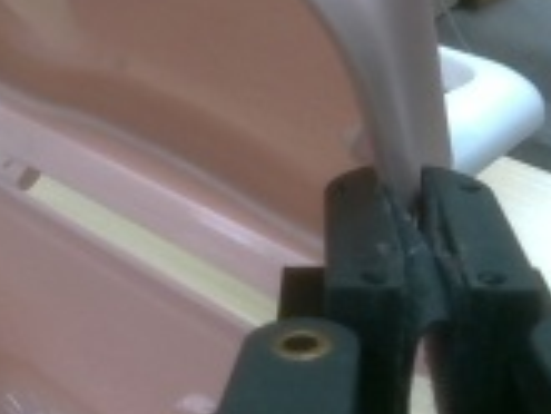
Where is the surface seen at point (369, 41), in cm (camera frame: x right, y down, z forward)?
(1.2, -2.1, 9.0)

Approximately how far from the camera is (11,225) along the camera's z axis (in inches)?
11.19

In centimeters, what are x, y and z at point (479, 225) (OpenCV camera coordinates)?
(2.5, 0.2, 8.8)

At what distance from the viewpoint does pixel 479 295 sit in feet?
0.243

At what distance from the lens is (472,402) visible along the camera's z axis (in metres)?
0.077

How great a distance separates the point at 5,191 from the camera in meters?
0.277

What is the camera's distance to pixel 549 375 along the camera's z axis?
6.4 centimetres

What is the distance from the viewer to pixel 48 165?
0.864ft

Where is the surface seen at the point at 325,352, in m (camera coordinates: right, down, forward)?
(0.005, 0.013, 0.068)

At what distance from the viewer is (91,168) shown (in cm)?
25.6

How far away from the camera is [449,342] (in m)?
0.078

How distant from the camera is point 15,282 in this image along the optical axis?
0.306 m

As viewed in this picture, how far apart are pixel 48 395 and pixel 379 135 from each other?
277 millimetres
